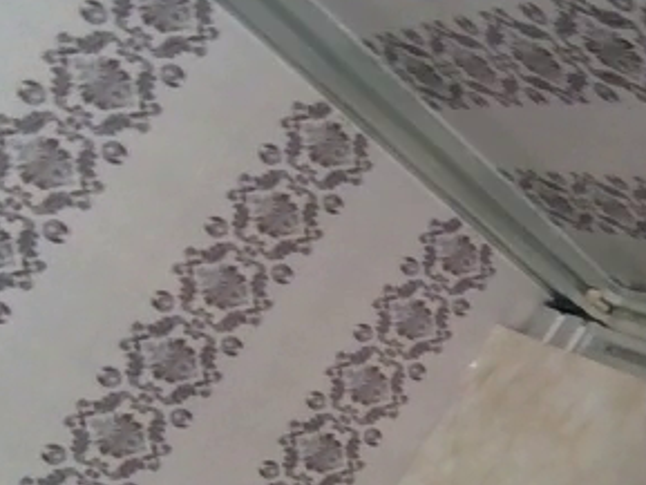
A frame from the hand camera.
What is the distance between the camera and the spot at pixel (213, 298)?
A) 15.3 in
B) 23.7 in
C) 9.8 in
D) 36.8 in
B
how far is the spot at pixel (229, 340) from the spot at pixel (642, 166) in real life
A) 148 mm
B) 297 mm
B
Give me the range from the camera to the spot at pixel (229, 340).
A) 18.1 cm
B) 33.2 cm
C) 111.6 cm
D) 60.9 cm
D
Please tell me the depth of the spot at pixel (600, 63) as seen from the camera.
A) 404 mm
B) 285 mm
A
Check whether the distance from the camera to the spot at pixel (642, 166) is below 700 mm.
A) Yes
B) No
A
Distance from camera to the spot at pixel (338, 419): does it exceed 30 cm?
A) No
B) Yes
B
